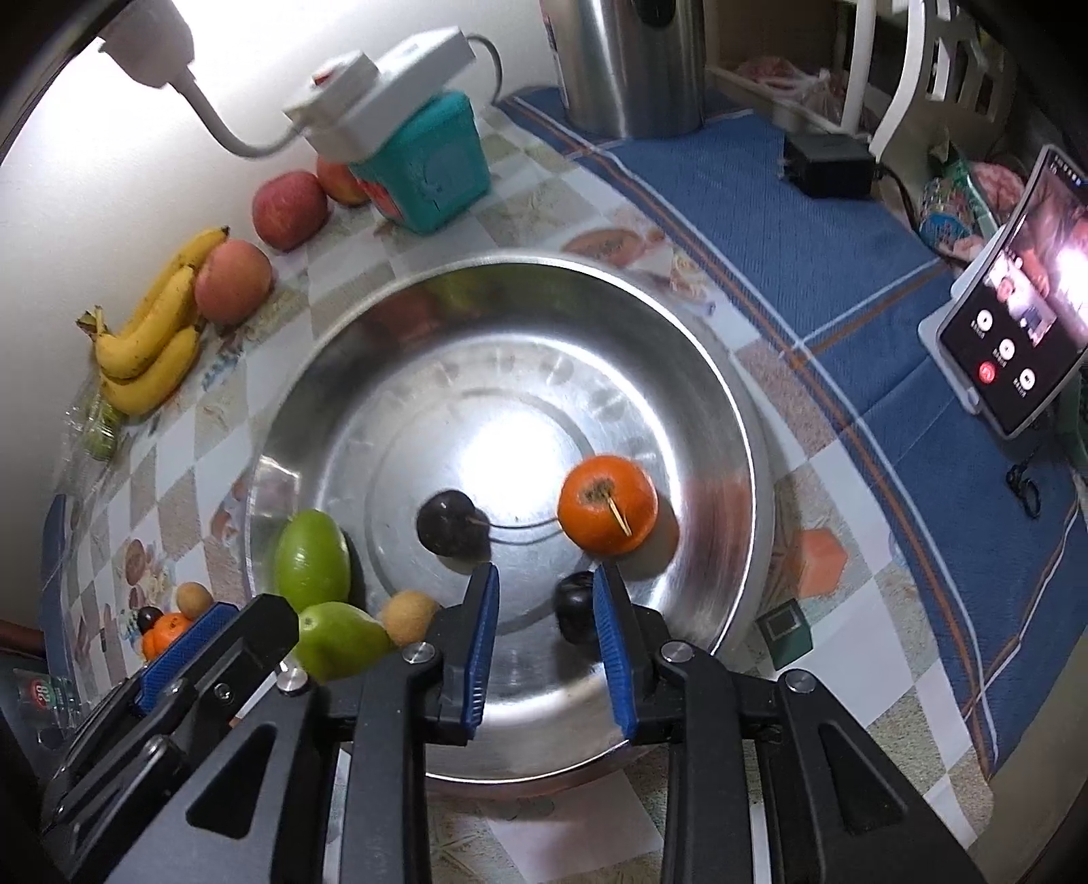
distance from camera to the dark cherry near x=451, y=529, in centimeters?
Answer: 16.0 cm
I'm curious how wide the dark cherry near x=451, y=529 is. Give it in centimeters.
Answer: 2.9 cm
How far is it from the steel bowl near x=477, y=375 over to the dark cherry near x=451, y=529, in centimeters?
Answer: 8.1 cm
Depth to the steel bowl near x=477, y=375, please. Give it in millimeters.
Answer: 201 mm
